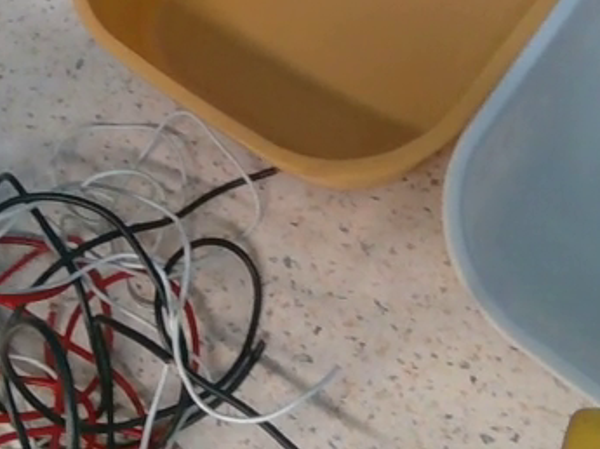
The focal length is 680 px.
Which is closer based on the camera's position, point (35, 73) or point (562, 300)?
point (562, 300)

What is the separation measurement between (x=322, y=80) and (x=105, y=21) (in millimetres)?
95

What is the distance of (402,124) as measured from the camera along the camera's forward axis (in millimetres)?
284

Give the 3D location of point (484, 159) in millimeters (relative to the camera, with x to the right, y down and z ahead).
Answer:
(58, -21, 226)

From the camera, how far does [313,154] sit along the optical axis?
0.285 m

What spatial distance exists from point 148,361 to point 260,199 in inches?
3.19

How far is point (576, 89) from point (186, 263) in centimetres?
17.0

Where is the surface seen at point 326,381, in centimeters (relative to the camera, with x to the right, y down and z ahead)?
(0.9, 6.0, 26.8)

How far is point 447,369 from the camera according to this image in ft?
0.875

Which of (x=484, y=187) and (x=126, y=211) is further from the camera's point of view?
(x=126, y=211)

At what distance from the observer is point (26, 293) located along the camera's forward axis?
276 millimetres

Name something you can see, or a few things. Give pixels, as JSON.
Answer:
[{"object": "cables", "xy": [68, 362]}]

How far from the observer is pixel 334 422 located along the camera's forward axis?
26.6 centimetres

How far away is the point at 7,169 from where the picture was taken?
11.77 inches

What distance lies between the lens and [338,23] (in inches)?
11.72

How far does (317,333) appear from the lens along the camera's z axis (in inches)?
10.75

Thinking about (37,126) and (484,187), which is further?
(37,126)
